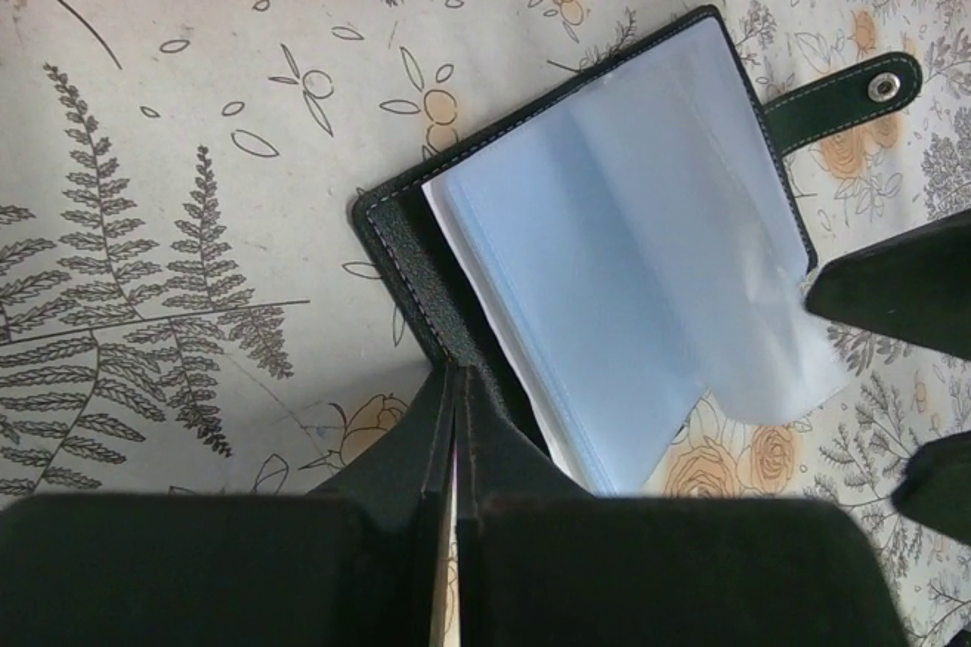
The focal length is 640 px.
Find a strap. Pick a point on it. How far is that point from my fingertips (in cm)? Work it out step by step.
Where the fingertips would meet: pixel (458, 379), depth ≈ 14.9 cm
Strap: pixel (871, 89), depth ≈ 21.3 cm
Forward = object depth - fingertip depth = 21.3 - 14.9 = 6.4 cm
Right of the fingertips ≈ 13.9 cm
Down from the fingertips ≈ -9.0 cm
Total distance = √(forward² + right² + down²) = √(6.4² + 13.9² + (-9.0)²) = 17.8 cm
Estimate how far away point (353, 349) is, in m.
0.14
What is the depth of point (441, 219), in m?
0.15
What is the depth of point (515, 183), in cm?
16.2
